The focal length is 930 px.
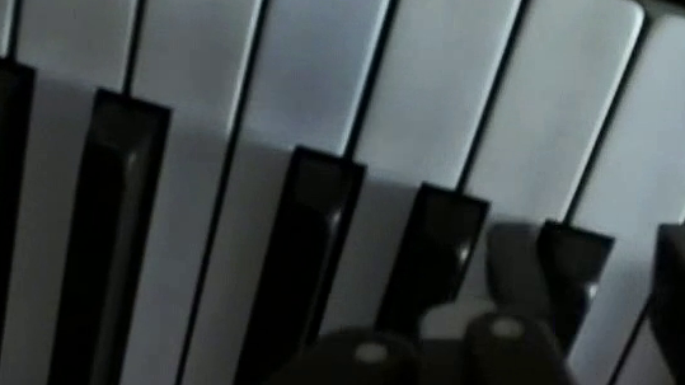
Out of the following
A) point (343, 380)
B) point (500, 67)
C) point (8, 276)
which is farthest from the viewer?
point (8, 276)

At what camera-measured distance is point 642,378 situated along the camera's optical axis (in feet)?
0.67

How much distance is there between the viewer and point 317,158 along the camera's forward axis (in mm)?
193

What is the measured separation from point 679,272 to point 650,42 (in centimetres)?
4.7

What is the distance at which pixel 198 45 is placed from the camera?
18.6cm

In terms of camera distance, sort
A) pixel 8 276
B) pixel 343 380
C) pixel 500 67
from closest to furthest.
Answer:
pixel 343 380, pixel 500 67, pixel 8 276

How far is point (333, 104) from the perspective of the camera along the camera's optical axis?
0.616 ft

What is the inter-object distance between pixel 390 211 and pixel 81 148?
65 millimetres

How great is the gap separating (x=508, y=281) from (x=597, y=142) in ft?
0.18

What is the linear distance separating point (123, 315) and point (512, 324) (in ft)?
0.37

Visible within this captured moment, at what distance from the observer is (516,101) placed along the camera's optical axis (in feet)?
0.60

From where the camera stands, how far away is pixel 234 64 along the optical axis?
0.613ft

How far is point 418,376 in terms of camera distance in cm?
12.4

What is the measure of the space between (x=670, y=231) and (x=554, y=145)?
32mm

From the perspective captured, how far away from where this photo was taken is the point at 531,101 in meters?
0.18

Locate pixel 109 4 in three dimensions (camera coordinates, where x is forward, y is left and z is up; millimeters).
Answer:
(185, 45, 37)

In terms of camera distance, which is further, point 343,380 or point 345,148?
point 345,148

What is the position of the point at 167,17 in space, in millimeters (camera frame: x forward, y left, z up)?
(185, 34, 34)

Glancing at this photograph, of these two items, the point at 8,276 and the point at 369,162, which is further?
the point at 8,276

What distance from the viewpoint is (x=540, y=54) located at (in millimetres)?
178

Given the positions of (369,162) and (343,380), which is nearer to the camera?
(343,380)

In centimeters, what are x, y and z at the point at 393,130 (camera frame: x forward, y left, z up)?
(18.8, -1.0, 1.3)
